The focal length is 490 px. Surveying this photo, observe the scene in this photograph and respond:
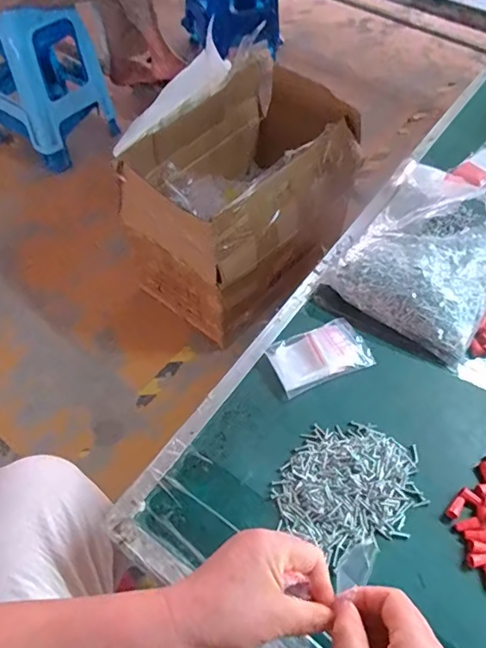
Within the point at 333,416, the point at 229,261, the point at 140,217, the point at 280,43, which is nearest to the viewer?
the point at 333,416

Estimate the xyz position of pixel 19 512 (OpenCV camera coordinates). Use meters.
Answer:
(-0.241, 0.204, 0.534)

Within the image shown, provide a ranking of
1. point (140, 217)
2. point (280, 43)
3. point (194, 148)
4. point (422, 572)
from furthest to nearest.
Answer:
1. point (280, 43)
2. point (194, 148)
3. point (140, 217)
4. point (422, 572)

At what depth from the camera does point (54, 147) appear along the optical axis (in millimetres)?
1874

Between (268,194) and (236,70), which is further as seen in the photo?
(236,70)

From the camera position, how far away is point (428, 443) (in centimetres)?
53.8

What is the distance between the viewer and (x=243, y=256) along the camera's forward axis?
1.241m

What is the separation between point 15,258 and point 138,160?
28.07 inches

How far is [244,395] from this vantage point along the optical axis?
57.6 cm

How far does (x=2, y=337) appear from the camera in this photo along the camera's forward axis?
151.9 cm

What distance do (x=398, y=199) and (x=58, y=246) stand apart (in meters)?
1.364

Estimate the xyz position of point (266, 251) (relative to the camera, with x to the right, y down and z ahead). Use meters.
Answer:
(0.061, -0.188, 1.289)

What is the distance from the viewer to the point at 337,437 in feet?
1.751

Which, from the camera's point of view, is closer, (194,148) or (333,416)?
(333,416)

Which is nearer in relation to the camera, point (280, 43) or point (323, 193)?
point (323, 193)

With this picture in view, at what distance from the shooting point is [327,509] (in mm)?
486

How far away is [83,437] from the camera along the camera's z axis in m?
1.340

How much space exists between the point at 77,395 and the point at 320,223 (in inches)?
33.54

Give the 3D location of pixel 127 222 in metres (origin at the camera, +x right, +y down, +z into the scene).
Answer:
(-0.310, -0.274, 1.352)

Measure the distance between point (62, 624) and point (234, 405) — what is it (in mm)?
296

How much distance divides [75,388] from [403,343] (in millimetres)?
1085

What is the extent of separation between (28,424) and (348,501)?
1125 mm

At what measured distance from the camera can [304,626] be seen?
331 millimetres
